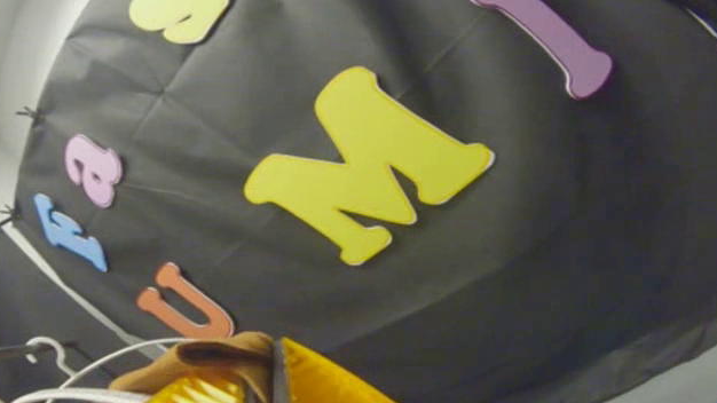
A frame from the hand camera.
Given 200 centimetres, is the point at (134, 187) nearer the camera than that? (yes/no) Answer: yes
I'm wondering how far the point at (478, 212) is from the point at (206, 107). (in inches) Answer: 20.8
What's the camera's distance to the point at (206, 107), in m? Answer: 0.603
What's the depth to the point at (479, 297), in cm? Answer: 68.4
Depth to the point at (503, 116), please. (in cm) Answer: 53.5
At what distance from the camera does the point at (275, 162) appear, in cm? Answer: 63.3
